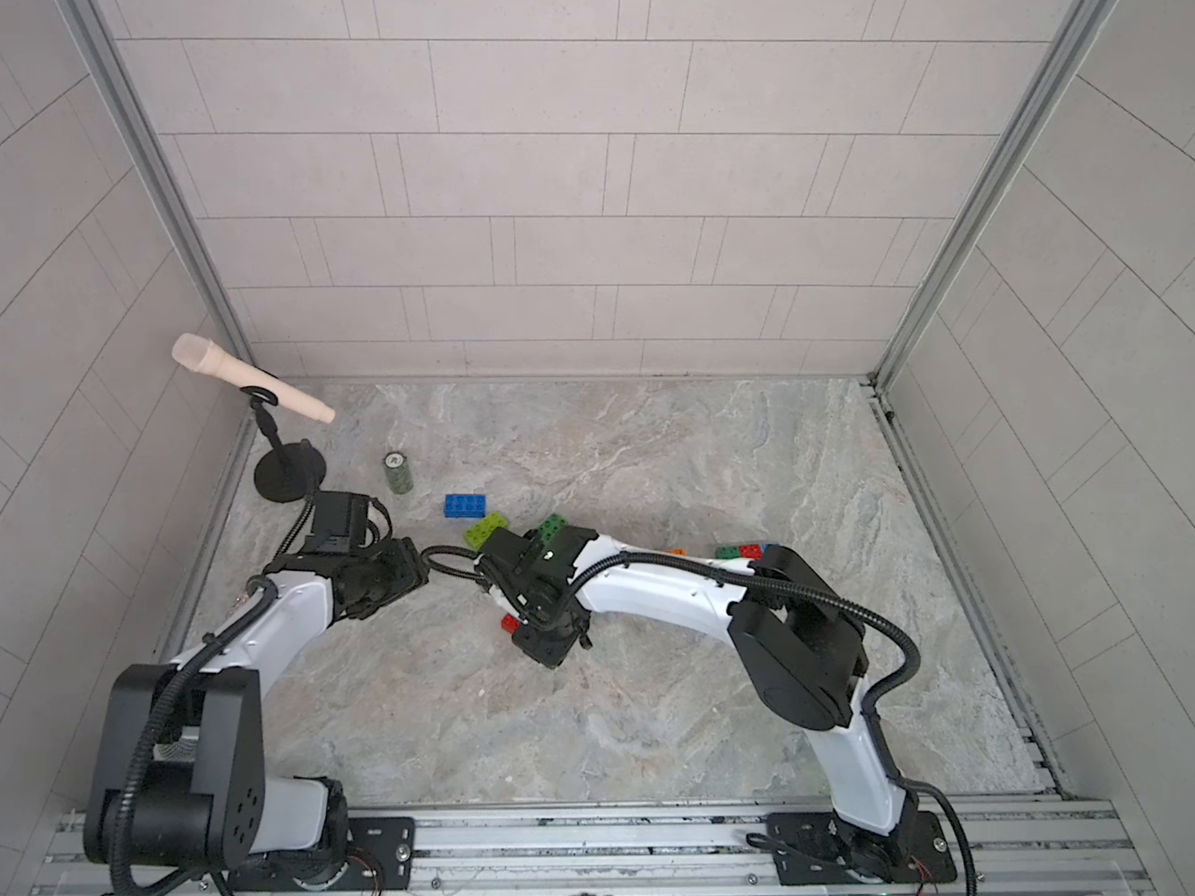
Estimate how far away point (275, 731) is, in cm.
82.5
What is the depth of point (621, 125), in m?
0.901
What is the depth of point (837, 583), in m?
0.961
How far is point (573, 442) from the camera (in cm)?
112.2
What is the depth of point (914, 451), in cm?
116.2
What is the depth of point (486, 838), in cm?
75.5
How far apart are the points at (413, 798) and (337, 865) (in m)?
0.122
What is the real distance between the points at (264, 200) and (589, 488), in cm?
65.5
